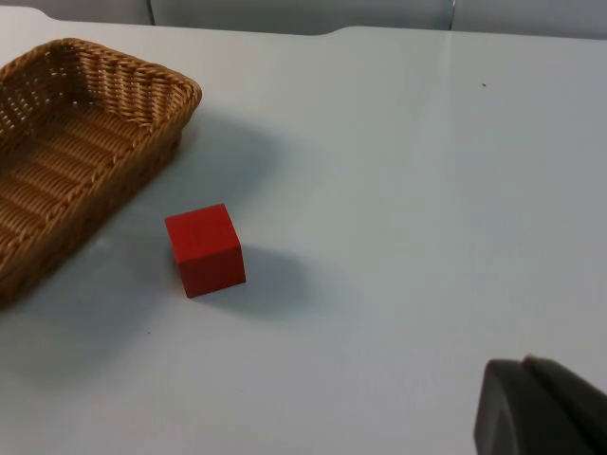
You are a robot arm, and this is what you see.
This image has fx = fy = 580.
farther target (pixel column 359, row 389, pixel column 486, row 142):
pixel column 486, row 142
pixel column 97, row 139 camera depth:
58 centimetres
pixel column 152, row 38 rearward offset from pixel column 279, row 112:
10 centimetres
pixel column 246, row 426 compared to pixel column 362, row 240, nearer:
pixel column 246, row 426
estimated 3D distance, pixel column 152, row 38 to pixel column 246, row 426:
52 centimetres
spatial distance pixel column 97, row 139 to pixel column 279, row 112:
19 centimetres
